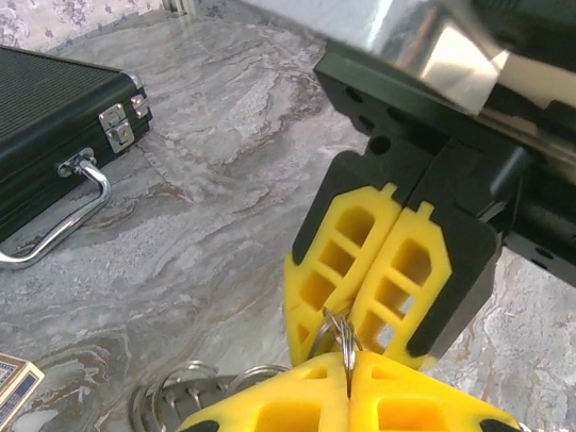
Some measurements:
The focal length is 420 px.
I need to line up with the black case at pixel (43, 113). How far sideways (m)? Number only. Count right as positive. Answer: -0.246
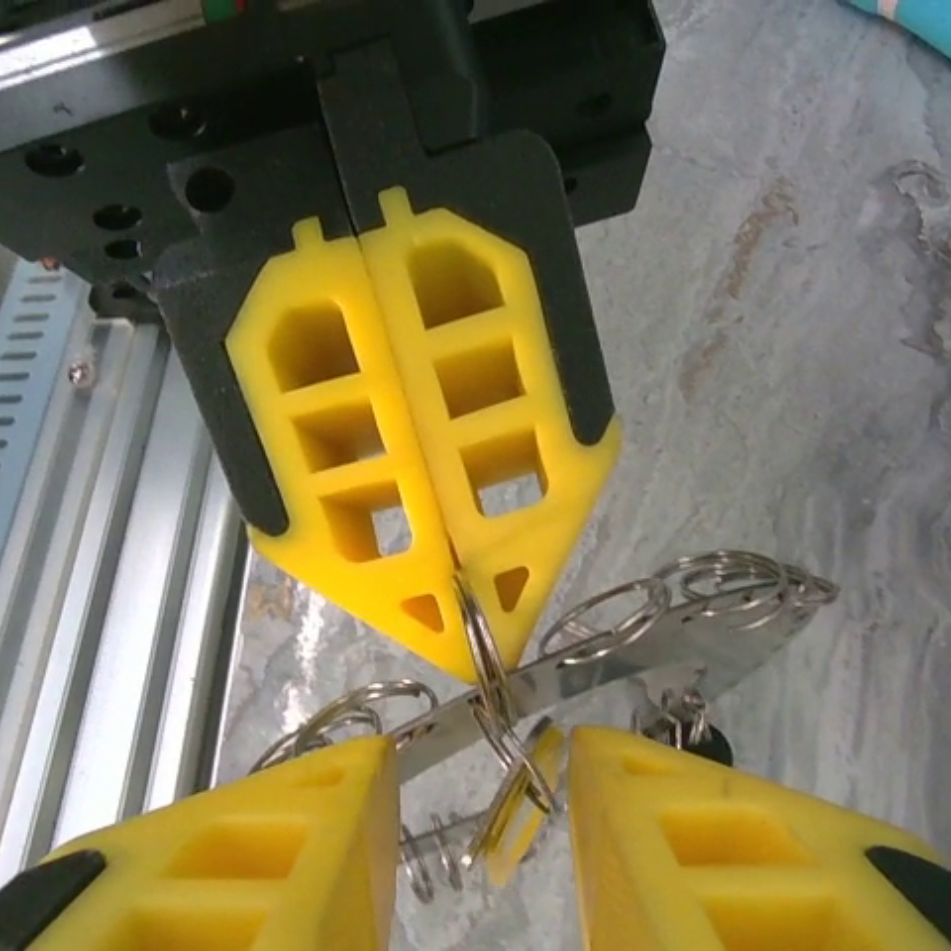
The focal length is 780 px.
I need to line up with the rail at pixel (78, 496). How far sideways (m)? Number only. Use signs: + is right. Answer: -0.160
